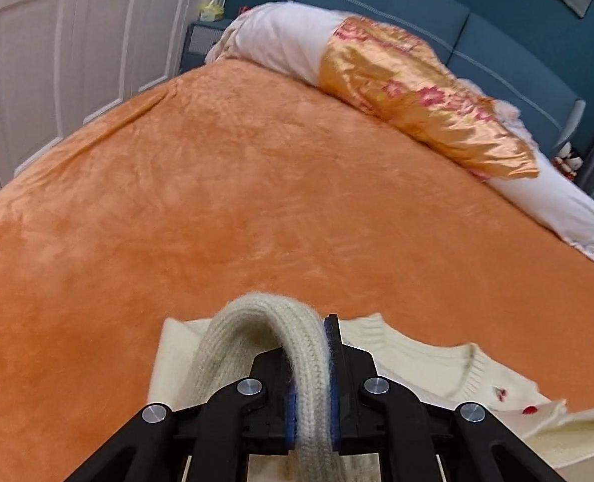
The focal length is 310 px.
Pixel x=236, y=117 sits 56.8 centimeters from the camera.
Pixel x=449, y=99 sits 74.4 centimeters from the camera.
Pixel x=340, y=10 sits 129.6 centimeters from the camera.
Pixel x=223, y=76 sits 71.2 centimeters from the camera.
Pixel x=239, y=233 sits 36.2 centimeters from the camera.
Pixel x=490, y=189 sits 79.6 centimeters from the camera.
